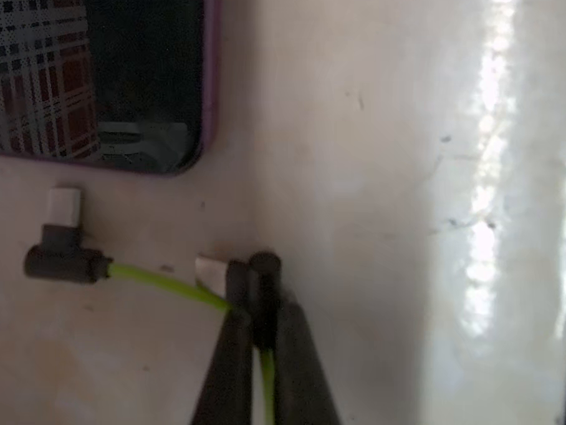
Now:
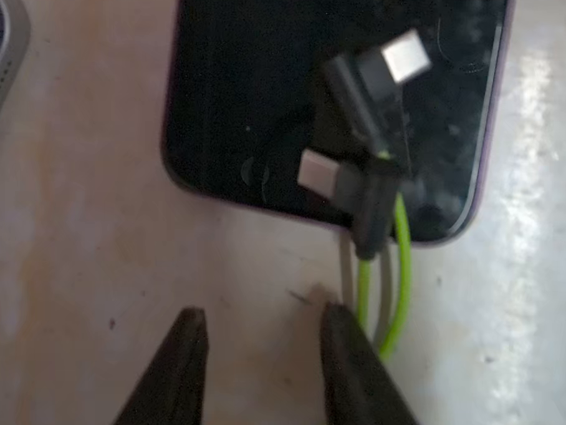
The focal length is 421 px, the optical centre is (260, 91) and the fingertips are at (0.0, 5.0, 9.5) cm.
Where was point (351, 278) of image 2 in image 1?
[127, 211]
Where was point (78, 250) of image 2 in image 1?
out of view
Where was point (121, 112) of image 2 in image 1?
out of view
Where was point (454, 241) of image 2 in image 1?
[203, 168]
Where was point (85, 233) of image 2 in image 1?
out of view
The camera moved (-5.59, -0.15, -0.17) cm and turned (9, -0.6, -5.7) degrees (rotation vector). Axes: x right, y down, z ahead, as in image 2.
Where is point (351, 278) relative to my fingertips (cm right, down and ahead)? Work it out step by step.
Match in image 1: (127, 211)
Lens distortion: small
Without the rotation = (127, 211) rotated by (-9, 0.6, 5.7) degrees = (109, 271)
Disparity in x = 109 - 351 = -242 px
Pixels from centre = 109 - 260 = -151 px
Depth = (focal length * move right - pixels from centre * move ahead) / disparity = (421 * (-5.59) - (-151) * (-0.17)) / (-242) = (-2353.39 - 25.67) / (-242) = -2379.06 / (-242) = 9.8 cm
Right of the camera ≈ 2.1 cm
Down from the camera ≈ 4.1 cm
Offset = (right, down, depth) - fingertips = (2.1, 4.1, 9.8) - (0.0, 5.0, 9.5) = (2.1, -0.9, 0.3) cm
Would the fingertips close on that exact spot? maybe
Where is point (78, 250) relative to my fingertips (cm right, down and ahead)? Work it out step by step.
Match in image 1: out of view, so can't triangulate
Estimated depth ≈ 11.3 cm
Right of the camera ≈ -4.9 cm
Down from the camera ≈ 4.0 cm
Offset = (right, down, depth) - fingertips = (-4.9, 4.0, 11.3) - (0.0, 5.0, 9.5) = (-4.9, -1.0, 1.8) cm
Would the fingertips close on that exact spot? no
